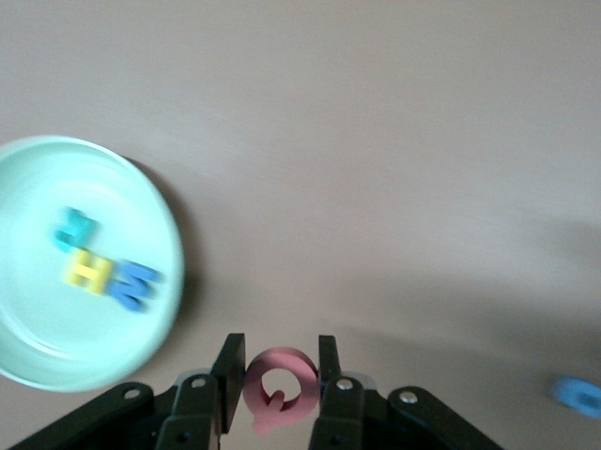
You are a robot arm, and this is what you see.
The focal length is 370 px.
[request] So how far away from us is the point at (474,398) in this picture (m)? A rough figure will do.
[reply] 0.29 metres
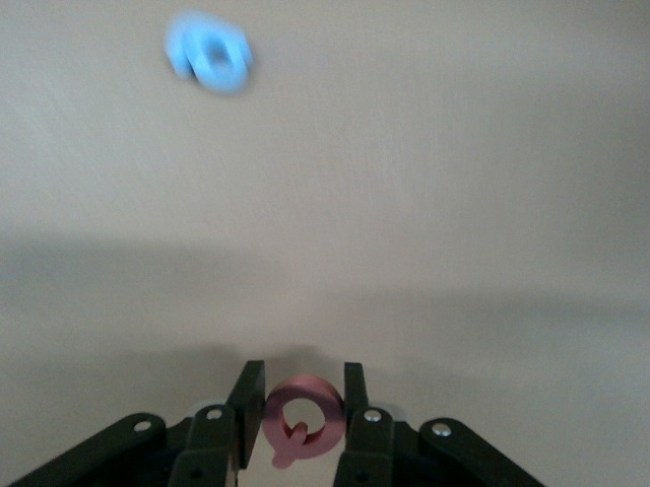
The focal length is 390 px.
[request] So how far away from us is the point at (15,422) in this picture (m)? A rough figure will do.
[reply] 0.19 metres
